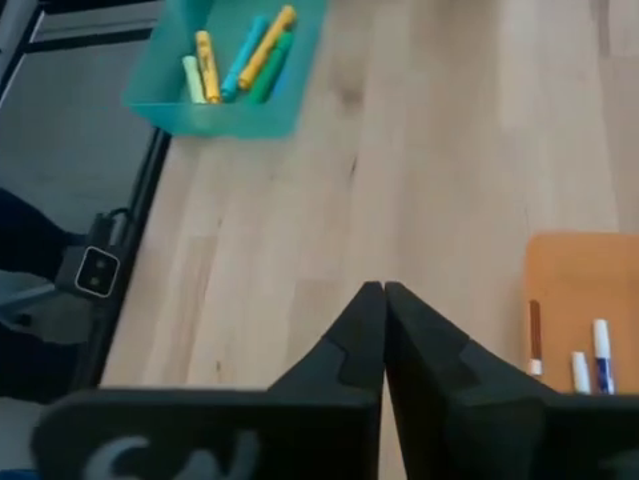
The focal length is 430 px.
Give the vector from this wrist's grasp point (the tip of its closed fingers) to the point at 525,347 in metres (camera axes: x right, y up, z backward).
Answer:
(0.147, -0.066, -0.227)

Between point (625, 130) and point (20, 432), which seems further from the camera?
point (20, 432)

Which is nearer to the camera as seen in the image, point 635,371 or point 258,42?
point 635,371

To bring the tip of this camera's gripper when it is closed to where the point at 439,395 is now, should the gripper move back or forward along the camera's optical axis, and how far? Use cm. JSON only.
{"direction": "back", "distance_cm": 4.7}

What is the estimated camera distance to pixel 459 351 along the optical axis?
0.228 feet

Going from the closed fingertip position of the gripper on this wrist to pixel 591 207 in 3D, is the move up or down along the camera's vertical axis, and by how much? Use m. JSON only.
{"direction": "up", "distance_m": 0.048}

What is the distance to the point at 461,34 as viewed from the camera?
477 mm

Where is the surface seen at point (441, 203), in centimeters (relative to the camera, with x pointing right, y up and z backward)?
(11.6, 3.5, -40.7)

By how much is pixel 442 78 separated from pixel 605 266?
0.251 meters

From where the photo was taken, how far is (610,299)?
0.332 meters

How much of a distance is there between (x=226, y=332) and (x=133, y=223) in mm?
180

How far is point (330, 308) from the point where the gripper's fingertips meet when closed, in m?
0.293

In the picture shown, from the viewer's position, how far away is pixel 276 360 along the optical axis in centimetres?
39.4

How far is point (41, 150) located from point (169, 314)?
1.838m

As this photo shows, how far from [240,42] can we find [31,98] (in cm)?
198.7

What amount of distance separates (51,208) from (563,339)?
1877mm

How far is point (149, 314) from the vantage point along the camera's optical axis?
45.1 cm

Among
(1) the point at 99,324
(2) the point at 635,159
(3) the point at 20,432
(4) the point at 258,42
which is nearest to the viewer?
(2) the point at 635,159

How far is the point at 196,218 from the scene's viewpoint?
18.99 inches

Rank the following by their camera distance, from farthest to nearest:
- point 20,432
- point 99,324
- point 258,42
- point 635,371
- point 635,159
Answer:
1. point 20,432
2. point 258,42
3. point 99,324
4. point 635,159
5. point 635,371

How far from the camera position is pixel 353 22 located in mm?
528

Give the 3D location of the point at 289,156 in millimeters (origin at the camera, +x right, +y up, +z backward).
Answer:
(-32, 91, -478)

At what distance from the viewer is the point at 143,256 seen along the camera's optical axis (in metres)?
0.482

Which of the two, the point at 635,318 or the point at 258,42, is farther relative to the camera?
the point at 258,42

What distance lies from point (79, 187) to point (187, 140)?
1.438 m

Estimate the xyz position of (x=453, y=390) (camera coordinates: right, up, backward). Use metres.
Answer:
(0.019, -0.021, -0.059)

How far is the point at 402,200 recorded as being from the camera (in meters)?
0.419
